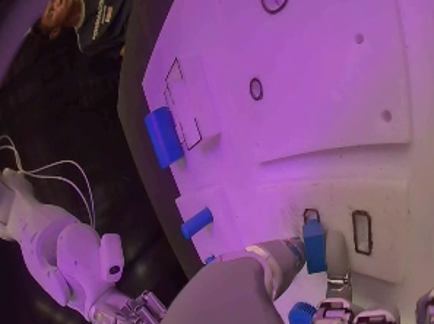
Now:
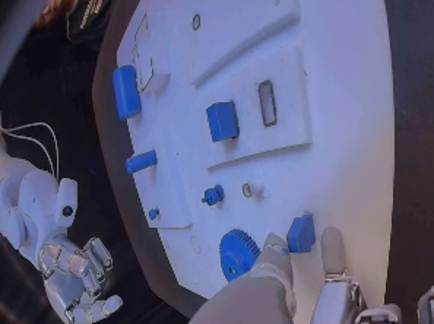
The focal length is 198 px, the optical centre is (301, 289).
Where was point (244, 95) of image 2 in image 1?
[333, 212]
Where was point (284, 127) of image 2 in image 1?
[379, 262]
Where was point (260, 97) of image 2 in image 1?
[354, 221]
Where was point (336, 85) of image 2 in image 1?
out of view
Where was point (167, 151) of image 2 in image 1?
[224, 212]
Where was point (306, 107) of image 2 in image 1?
[404, 249]
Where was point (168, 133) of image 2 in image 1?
[225, 194]
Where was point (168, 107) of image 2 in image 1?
[222, 167]
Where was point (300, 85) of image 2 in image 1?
[403, 229]
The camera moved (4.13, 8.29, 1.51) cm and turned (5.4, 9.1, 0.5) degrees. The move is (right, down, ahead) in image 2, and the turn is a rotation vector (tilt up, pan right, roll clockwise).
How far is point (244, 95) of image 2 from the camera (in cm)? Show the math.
Same point in image 1: (333, 212)
Lens distortion: too large to triangulate
Estimated depth ≈ 11.2 cm
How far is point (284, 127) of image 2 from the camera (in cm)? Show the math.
Same point in image 1: (379, 262)
Lens distortion: too large to triangulate
Estimated depth ≈ 11.3 cm
